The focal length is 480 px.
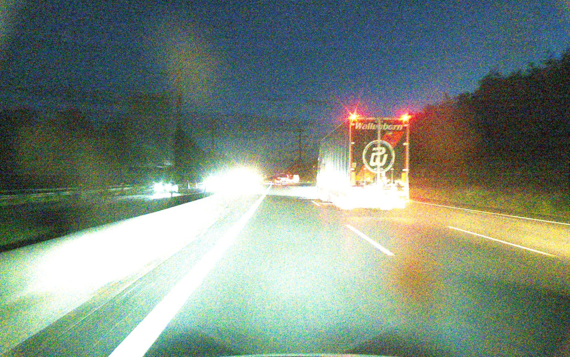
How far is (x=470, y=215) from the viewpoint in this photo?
853 inches

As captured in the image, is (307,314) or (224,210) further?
(224,210)

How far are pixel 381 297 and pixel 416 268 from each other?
2.39 meters

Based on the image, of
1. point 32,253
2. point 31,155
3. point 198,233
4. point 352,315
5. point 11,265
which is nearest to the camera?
point 11,265

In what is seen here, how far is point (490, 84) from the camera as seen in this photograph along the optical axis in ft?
154

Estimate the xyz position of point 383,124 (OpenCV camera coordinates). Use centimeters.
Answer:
(373, -193, 1911)

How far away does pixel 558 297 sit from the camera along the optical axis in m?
6.44

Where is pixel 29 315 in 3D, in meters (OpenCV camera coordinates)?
(-2.51, 1.28, 4.61)

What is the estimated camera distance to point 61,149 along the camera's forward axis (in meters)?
63.2

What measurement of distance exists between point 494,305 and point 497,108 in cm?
4529

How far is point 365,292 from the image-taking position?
6.63 meters

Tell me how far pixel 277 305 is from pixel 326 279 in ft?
5.96

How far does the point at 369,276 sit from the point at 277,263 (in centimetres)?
182

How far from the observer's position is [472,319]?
5.38 metres

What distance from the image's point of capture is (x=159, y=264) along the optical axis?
8502 millimetres

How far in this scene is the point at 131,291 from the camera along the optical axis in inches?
253

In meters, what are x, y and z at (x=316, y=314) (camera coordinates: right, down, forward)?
(0.31, 1.53, 5.55)

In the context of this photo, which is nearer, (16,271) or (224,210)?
(16,271)

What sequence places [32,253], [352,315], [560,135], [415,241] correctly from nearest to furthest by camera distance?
1. [32,253]
2. [352,315]
3. [415,241]
4. [560,135]

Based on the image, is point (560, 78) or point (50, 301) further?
point (560, 78)

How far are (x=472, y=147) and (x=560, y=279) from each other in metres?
44.6

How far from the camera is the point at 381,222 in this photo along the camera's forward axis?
17.5 meters

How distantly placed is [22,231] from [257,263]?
439 centimetres
